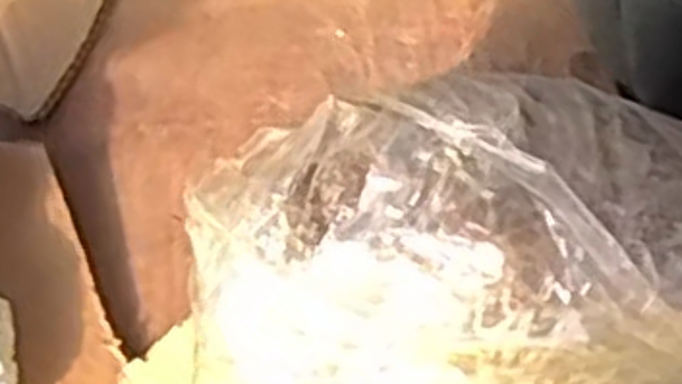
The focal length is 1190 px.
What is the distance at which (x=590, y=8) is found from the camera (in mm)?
615

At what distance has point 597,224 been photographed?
33.7 centimetres

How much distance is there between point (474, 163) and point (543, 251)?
32 millimetres

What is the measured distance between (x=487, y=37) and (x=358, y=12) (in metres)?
0.073

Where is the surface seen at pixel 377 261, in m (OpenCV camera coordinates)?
(0.010, 0.020, 0.341)

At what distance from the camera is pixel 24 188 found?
55.6 centimetres

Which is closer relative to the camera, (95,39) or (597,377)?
(597,377)

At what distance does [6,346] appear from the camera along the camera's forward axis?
497 millimetres

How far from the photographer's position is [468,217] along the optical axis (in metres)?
0.331

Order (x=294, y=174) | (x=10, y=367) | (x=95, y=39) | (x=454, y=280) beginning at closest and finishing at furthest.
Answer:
(x=454, y=280)
(x=294, y=174)
(x=10, y=367)
(x=95, y=39)

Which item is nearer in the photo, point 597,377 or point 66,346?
point 597,377

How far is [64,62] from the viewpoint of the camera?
627 mm

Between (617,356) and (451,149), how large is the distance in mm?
78

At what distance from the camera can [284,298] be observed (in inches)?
14.18

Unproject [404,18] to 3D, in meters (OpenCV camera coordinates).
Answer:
(0.035, -0.096, 0.656)

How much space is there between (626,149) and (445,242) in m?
0.070

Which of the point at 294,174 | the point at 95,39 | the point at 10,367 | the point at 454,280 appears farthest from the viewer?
the point at 95,39

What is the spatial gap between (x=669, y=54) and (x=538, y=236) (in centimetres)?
24.8

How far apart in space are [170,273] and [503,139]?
0.812 feet

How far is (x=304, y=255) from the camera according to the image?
1.151 ft

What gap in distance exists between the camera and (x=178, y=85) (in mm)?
623

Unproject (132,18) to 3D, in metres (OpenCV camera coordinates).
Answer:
(-0.116, -0.096, 0.657)

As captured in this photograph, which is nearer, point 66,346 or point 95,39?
point 66,346
